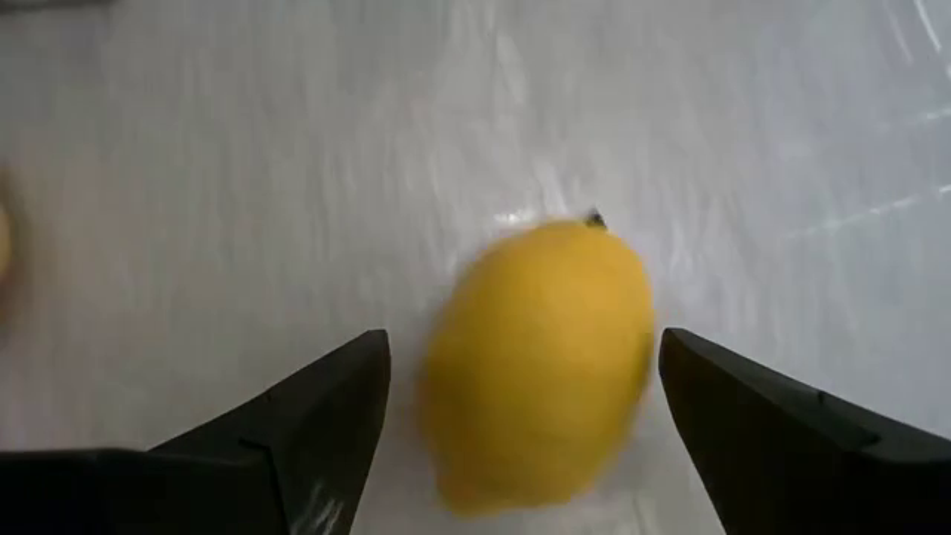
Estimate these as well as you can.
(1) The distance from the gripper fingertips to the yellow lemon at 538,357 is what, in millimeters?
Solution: The gap is 4 mm.
